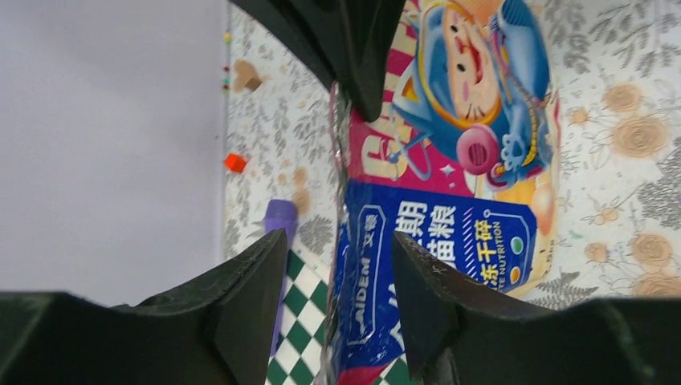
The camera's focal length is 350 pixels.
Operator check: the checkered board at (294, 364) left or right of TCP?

left

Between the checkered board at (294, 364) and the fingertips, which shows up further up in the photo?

The fingertips.

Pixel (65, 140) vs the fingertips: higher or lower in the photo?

Higher.

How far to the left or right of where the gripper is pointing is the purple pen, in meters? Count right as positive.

-0.086

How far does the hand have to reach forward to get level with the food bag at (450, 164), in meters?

0.066

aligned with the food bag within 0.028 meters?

No.

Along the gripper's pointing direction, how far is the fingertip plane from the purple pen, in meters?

0.226

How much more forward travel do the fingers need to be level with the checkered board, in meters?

0.052

